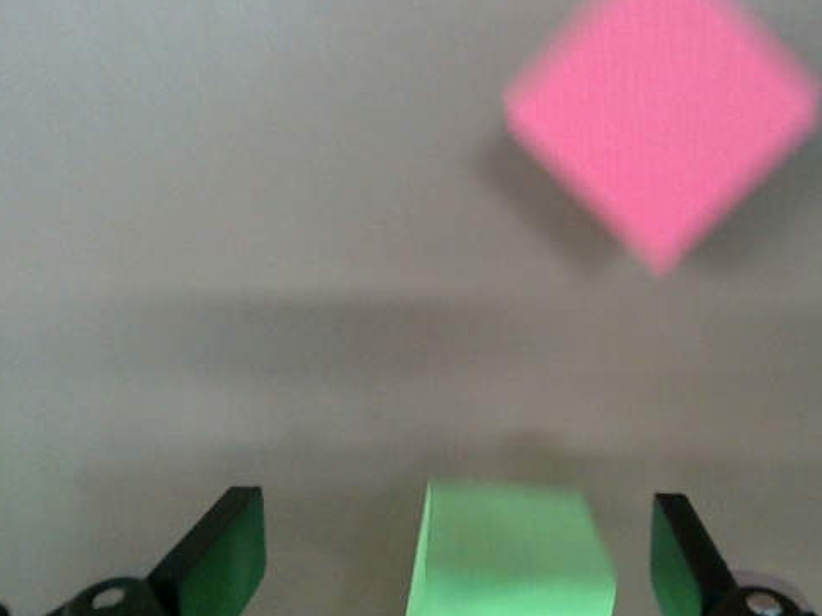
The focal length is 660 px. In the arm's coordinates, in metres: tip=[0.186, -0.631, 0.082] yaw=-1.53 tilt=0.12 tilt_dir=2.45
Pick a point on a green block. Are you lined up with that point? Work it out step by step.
Green block: at (511, 576)
Going straight down, the gripper lands at: (491, 400)
Error right in the picture: about 0.012 m
Error up in the picture: about -0.023 m
Picture right, in the arm's axes = (cos(yaw), sin(yaw)) = (cos(-1.53), sin(-1.53)) = (0.041, -0.999)
Picture up, in the arm's axes = (-sin(yaw), cos(yaw)) = (0.999, 0.041)
Move = error right * picture right + error up * picture up = 0.012 * (0.041, -0.999) + (-0.023) * (0.999, 0.041) = (-0.022, -0.013) m
Goal = tip + move = (0.186, -0.631) + (-0.022, -0.013) = (0.164, -0.644) m
Distance to move = sqrt((-0.022)^2 + (-0.013)^2) = 0.026 m
Lined up (within 0.02 m)? 0.026 >= 0.02, so no
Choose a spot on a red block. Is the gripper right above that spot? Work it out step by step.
Red block: at (662, 99)
Going straight down, the gripper lands at: (491, 400)
Error right in the picture: about 0.052 m
Error up in the picture: about 0.104 m
Picture right, in the arm's axes = (cos(yaw), sin(yaw)) = (cos(-1.53), sin(-1.53)) = (0.041, -0.999)
Picture up, in the arm's axes = (-sin(yaw), cos(yaw)) = (0.999, 0.041)
Move = error right * picture right + error up * picture up = 0.052 * (0.041, -0.999) + 0.104 * (0.999, 0.041) = (0.106, -0.048) m
Goal = tip + move = (0.186, -0.631) + (0.106, -0.048) = (0.292, -0.679) m
Distance to move = sqrt(0.106^2 + (-0.048)^2) = 0.116 m
Lined up (within 0.02 m)? 0.116 >= 0.02, so no
